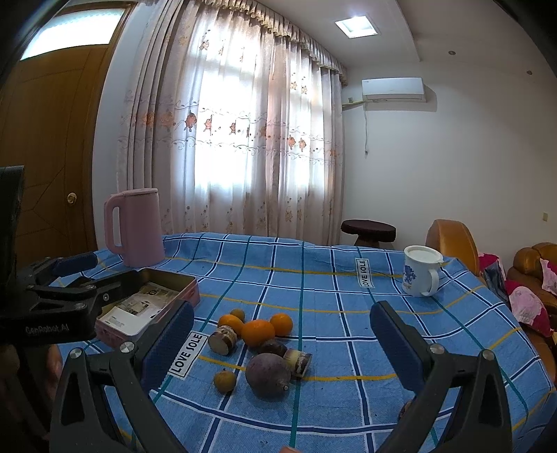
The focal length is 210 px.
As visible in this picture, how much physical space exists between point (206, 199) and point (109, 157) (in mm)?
693

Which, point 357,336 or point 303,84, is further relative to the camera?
point 303,84

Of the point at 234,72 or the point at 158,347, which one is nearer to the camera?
the point at 158,347

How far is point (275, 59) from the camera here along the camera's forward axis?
140.4 cm

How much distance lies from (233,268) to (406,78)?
8.943ft

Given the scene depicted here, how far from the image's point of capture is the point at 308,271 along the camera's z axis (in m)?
0.53

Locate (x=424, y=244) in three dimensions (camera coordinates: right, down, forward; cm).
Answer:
(166.2, 5.1, 207.3)

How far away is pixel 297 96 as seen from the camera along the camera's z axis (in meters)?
1.70

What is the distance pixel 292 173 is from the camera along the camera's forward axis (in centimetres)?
187.2

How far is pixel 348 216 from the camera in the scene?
2.63 metres

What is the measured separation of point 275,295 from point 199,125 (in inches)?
46.87

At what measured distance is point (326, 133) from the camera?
214.1cm

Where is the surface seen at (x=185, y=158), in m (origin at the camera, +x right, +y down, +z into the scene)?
(-0.571, -0.490, 1.122)

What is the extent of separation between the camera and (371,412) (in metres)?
0.16

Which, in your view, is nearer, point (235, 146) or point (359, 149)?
point (235, 146)

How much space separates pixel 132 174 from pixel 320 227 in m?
1.89

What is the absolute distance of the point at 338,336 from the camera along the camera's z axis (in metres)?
0.30
